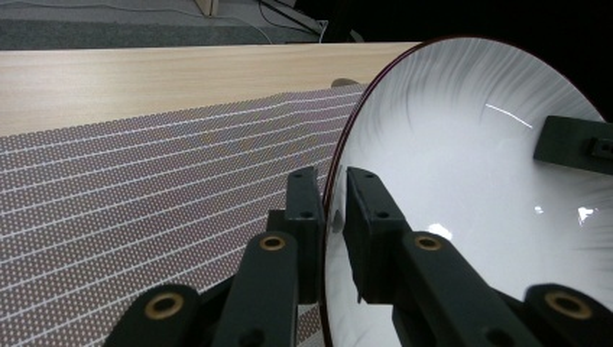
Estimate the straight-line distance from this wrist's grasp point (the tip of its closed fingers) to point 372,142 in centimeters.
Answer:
4.1

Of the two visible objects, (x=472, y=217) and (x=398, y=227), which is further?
(x=472, y=217)

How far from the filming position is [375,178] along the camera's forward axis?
0.097 m

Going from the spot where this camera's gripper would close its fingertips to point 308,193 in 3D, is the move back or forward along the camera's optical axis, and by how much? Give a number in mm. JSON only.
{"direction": "back", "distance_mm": 23}

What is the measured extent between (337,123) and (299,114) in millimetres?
36

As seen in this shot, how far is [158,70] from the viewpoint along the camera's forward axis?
250 millimetres

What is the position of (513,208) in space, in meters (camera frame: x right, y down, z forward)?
(0.118, 0.020, 0.178)

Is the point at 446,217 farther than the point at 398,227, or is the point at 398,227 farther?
the point at 446,217

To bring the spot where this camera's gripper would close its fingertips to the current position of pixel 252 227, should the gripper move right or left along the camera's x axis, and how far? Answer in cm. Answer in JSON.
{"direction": "left", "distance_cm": 4.3}

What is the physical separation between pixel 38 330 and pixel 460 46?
0.223m

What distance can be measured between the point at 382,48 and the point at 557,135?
0.303 m

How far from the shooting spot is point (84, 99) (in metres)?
0.210

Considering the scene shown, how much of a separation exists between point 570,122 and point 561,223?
0.063 meters

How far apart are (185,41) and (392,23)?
2.869 ft

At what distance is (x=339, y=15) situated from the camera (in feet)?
4.417

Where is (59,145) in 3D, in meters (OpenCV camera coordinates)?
(-0.147, -0.017, 0.185)

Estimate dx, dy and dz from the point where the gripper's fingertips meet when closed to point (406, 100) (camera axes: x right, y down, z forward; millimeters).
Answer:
(39, -43, 37)

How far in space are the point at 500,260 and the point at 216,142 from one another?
19.4cm

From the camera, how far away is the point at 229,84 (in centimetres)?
26.9

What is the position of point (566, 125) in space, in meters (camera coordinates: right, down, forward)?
(0.125, -0.023, 0.150)

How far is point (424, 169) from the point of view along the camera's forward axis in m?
0.168

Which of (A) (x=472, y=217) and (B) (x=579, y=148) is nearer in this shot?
(B) (x=579, y=148)

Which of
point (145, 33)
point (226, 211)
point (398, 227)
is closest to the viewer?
point (398, 227)

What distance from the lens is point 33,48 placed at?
106.0cm

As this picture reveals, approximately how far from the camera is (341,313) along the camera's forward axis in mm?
95

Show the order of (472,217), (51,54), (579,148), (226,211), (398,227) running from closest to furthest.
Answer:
(398,227)
(579,148)
(472,217)
(226,211)
(51,54)

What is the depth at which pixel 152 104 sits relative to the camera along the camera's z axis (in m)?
0.228
